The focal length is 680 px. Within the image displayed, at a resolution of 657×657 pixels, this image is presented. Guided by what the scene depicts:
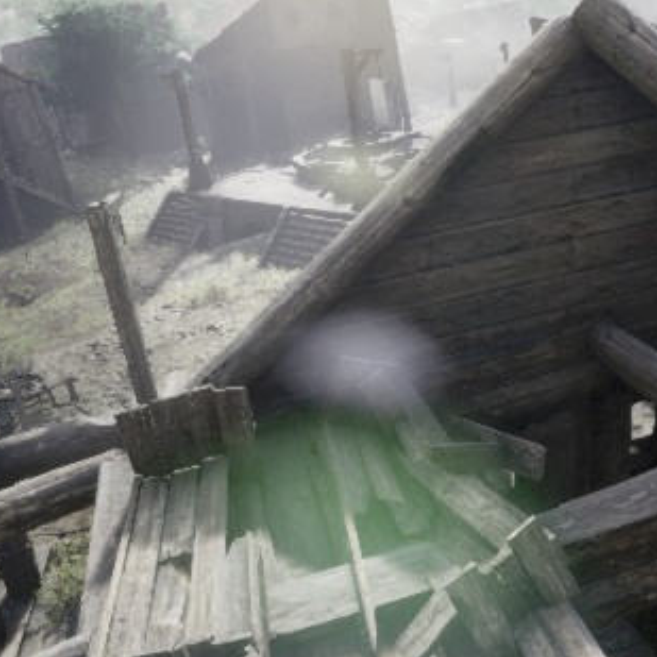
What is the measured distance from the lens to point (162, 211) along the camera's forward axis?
2798 cm

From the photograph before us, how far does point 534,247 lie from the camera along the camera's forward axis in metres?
6.58

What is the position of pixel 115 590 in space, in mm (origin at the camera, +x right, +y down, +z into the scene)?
(-1299, 1582, 4494)

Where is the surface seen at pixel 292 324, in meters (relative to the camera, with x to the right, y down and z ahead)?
(-0.31, -0.07, 6.11)

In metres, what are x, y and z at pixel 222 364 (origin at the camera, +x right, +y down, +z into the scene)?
(-0.94, 0.29, 6.23)

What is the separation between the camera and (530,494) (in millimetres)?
8044

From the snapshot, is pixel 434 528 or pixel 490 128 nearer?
pixel 434 528

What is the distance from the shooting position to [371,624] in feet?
13.5

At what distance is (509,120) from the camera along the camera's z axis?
5830mm

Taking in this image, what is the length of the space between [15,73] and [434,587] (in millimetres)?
35951

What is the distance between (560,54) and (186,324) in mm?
14244

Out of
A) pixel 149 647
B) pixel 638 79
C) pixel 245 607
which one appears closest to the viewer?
pixel 149 647

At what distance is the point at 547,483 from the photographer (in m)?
7.73

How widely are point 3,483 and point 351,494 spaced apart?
17.6 ft

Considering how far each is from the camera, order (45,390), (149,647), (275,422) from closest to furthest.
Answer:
(149,647) < (275,422) < (45,390)

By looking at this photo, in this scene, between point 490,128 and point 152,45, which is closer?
point 490,128

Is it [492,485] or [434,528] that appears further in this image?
[492,485]

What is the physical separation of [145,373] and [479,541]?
7.62 m

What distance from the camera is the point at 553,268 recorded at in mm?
6699

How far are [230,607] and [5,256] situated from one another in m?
27.4

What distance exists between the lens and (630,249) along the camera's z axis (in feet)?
22.2

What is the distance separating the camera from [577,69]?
6002 millimetres

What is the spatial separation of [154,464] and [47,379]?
34.7 ft
